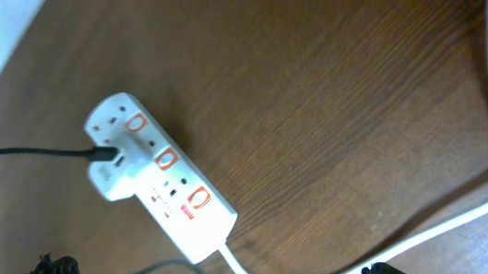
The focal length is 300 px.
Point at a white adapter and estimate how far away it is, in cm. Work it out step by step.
Location: (151, 172)
Edges: (90, 114), (212, 252)
Apparent span = √((212 - 90)² + (252 - 114)²) = 184 px
Physical span ≈ 21.2 cm
Depth = focal length · physical span / apparent span = 300 · 21.2 / 184 = 34.6 cm
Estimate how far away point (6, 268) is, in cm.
43.3
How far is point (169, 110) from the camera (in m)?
0.34
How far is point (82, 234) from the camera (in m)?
0.39
